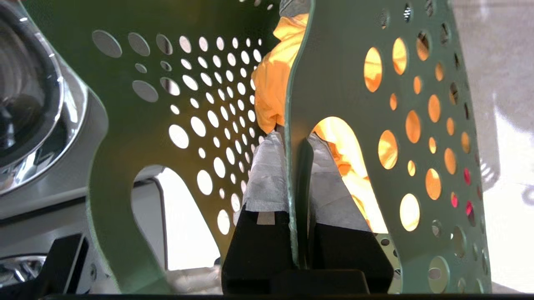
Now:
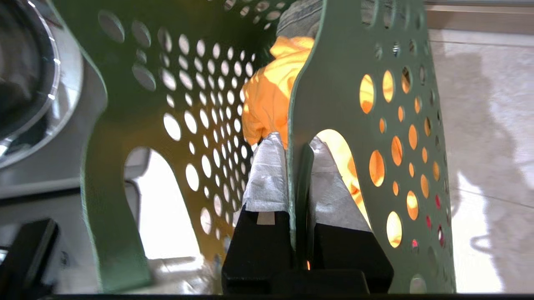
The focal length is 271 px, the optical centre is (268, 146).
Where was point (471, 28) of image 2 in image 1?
out of view
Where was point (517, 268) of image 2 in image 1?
out of view
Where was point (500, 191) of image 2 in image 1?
out of view
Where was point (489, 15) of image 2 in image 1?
out of view
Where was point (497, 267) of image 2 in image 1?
out of view
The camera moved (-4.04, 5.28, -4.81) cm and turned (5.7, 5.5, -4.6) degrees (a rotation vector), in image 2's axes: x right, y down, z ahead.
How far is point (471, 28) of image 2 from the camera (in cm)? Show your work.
Same point in image 1: out of view, so can't triangulate
Depth ≈ 55.7 cm
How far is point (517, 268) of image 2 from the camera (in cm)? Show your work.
Same point in image 1: out of view, so can't triangulate
Depth ≈ 51.8 cm
